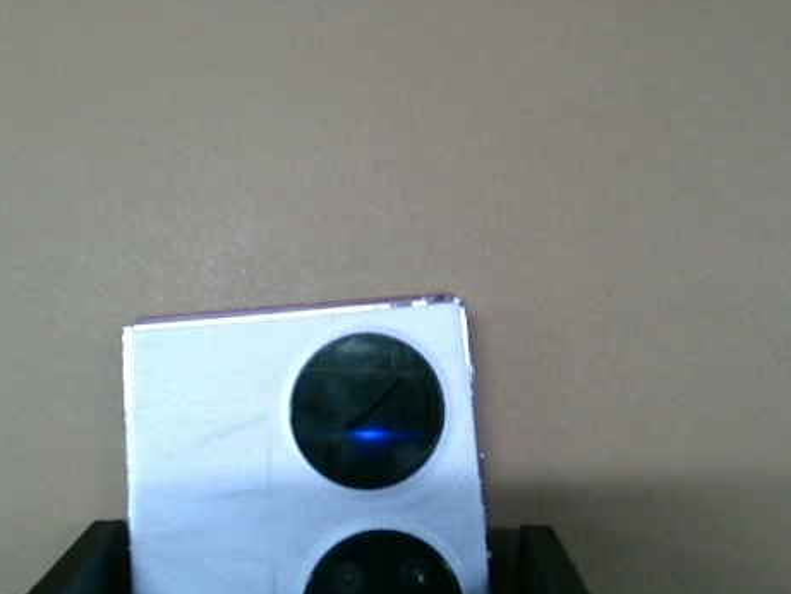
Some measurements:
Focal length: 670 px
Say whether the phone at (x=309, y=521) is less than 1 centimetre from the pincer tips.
Nope
